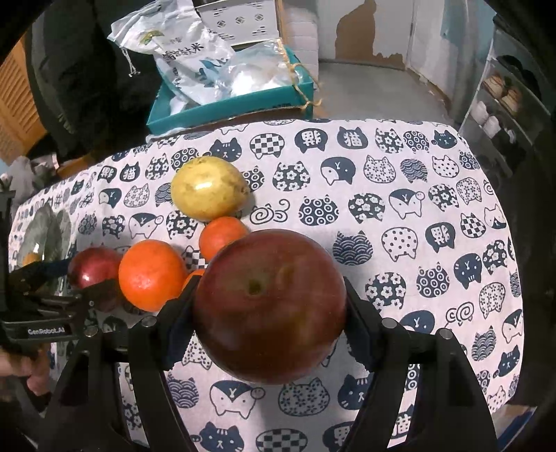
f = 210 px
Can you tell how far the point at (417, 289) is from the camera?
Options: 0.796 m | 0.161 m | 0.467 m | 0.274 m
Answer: 0.161 m
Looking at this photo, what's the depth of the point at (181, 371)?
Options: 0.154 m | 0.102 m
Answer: 0.154 m
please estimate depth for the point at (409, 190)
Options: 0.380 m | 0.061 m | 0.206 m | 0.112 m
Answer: 0.206 m
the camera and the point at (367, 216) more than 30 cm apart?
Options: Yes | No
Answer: No
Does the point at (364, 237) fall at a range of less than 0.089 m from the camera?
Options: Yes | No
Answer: No
